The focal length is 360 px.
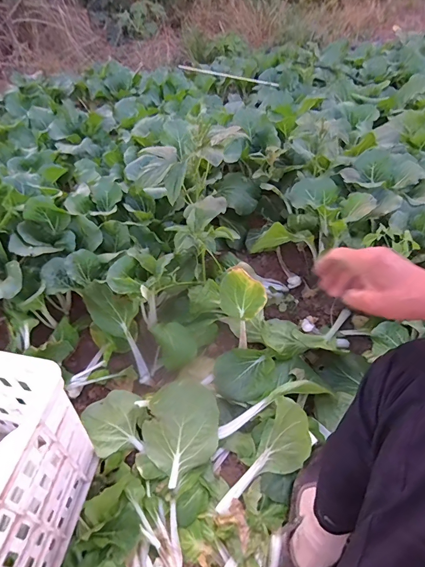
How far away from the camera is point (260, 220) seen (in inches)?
42.01

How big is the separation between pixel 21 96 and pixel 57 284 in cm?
107.9

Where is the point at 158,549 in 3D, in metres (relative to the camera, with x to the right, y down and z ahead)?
(-0.085, 0.423, 0.559)

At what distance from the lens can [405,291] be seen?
332 mm

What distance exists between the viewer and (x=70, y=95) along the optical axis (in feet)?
5.114

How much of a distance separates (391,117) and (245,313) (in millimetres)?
988

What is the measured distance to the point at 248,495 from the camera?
0.625m

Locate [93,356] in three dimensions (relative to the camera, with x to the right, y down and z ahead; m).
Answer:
(-0.266, 0.163, 0.792)

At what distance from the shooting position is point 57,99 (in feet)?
5.022

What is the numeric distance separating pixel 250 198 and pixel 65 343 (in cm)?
62.5

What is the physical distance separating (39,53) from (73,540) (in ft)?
8.834

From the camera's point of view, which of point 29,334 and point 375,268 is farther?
point 29,334

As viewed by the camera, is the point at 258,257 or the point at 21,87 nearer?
the point at 258,257

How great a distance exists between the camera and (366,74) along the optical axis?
165.2 cm

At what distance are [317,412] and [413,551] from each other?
17.46 inches

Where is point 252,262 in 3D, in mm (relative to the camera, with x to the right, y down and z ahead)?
(115, -59, 1013)

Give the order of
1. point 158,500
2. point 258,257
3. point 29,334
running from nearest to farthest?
1. point 158,500
2. point 29,334
3. point 258,257

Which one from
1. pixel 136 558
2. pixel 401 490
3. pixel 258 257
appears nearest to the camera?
pixel 401 490

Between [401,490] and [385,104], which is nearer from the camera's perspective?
[401,490]

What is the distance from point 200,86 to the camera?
1682 millimetres

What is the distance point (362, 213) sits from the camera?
777 mm

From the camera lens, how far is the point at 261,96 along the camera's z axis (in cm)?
159.7

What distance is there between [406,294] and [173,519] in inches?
21.08
